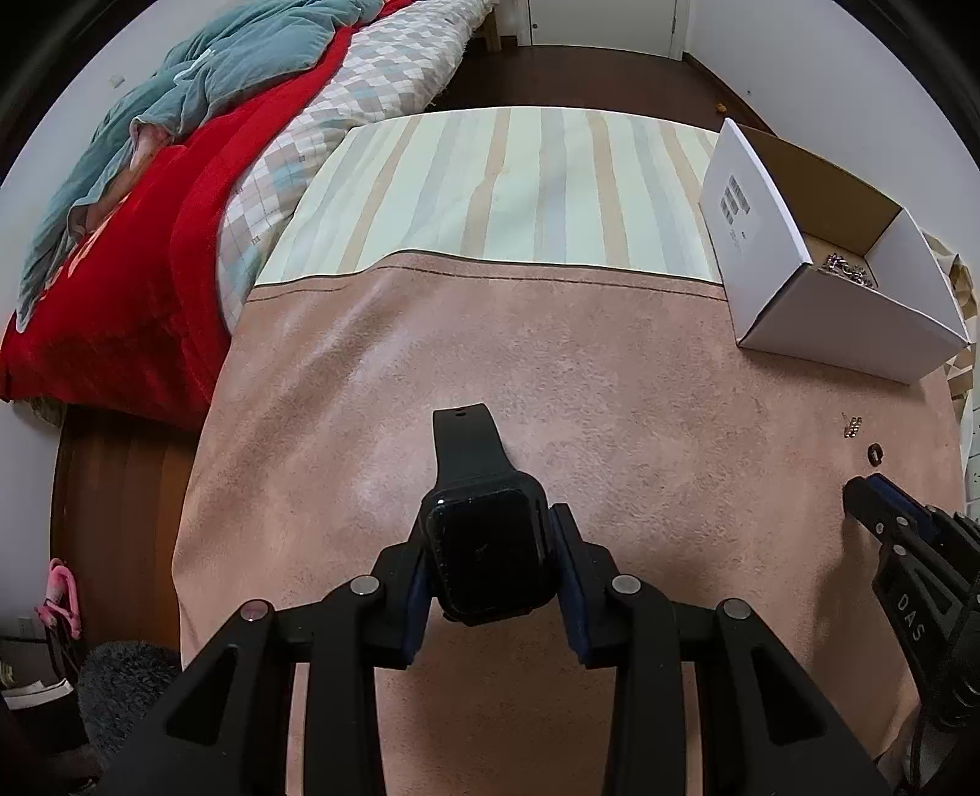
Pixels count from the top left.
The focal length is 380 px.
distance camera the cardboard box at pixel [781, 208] Looks like 10.4 centimetres.
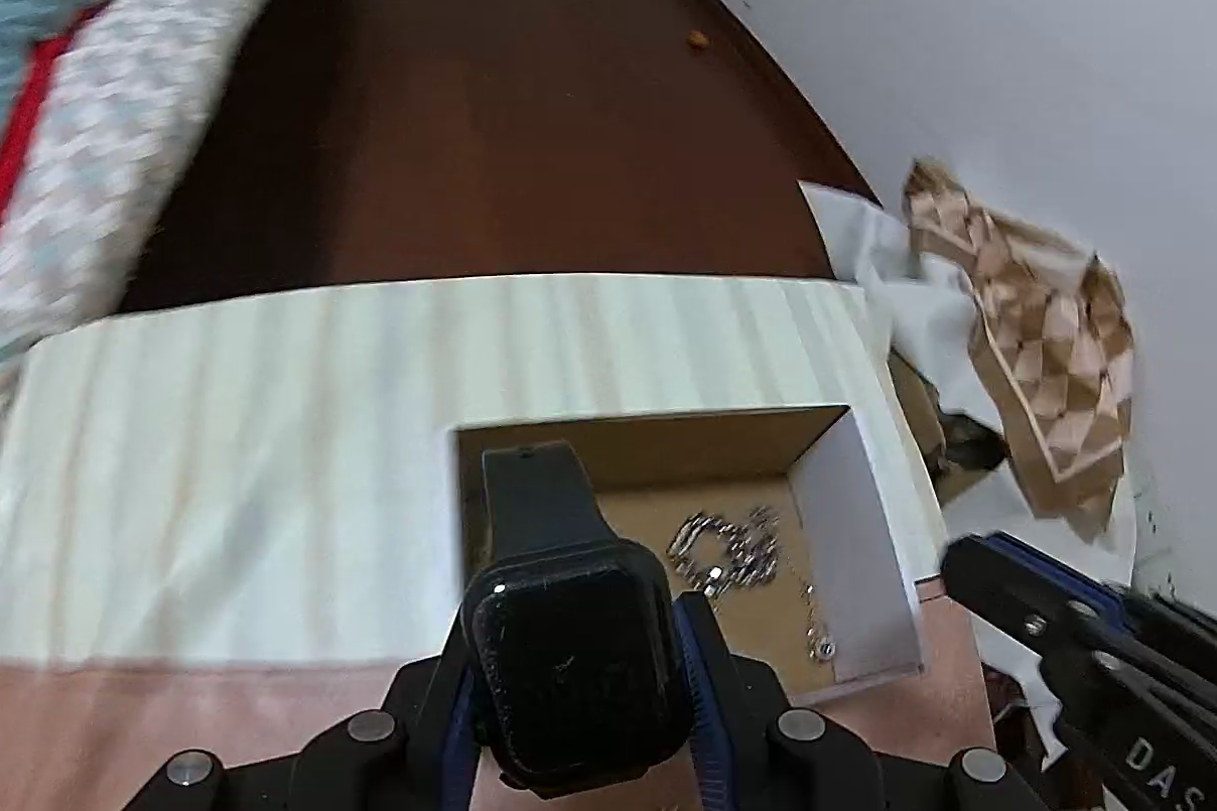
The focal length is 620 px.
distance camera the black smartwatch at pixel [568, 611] Looks like 8.9 centimetres.
